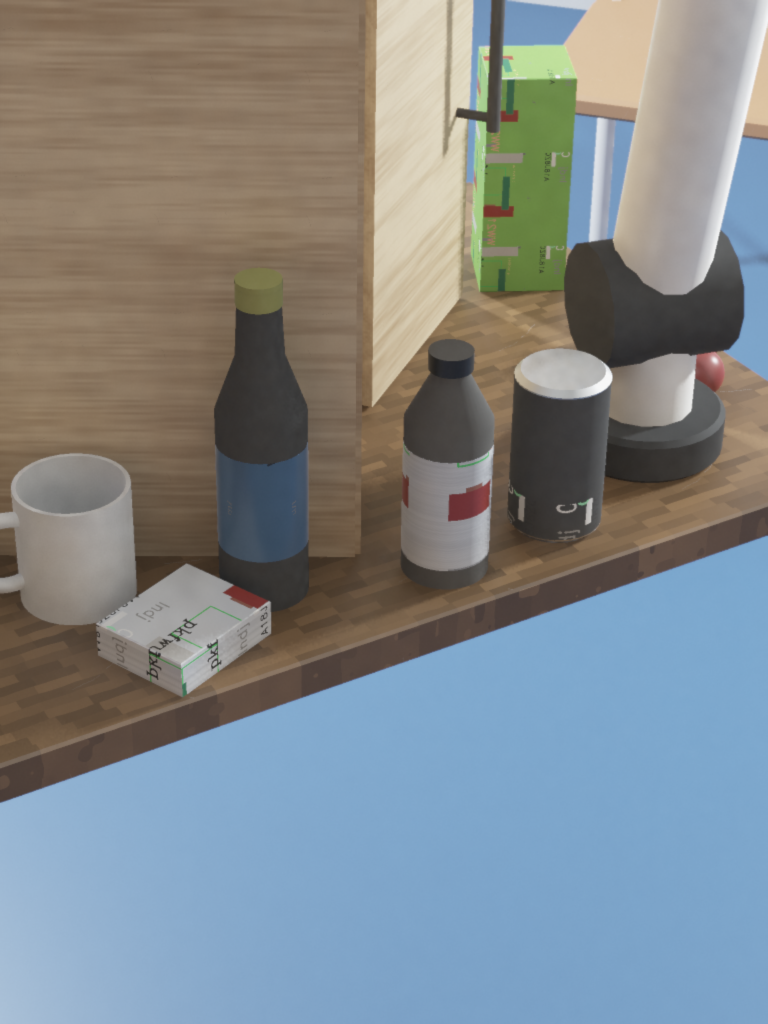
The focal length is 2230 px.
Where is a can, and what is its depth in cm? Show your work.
Position in the image: (558, 445)
Edges: (553, 542), (564, 349)
Apparent size = sqrt((564 - 553)^2 + (542 - 349)^2) = 193 px
Real size ≈ 13.4 cm
Distance = focal length * real size / apparent size = 2230 * 13.4 / 193 = 154.8 cm
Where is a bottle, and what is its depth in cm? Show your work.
Position in the image: (447, 473)
Edges: (444, 588), (451, 339)
Apparent size = sqrt((451 - 444)^2 + (588 - 339)^2) = 249 px
Real size ≈ 17.2 cm
Distance = focal length * real size / apparent size = 2230 * 17.2 / 249 = 154.0 cm
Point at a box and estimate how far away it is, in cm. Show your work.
Position in the image: (184, 629)
Edges: (127, 669), (240, 588)
Apparent size = sqrt((240 - 127)^2 + (669 - 588)^2) = 139 px
Real size ≈ 9.2 cm
Distance = focal length * real size / apparent size = 2230 * 9.2 / 139 = 147.6 cm
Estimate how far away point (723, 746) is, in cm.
258.9
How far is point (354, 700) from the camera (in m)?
2.65
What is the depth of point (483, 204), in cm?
182.9
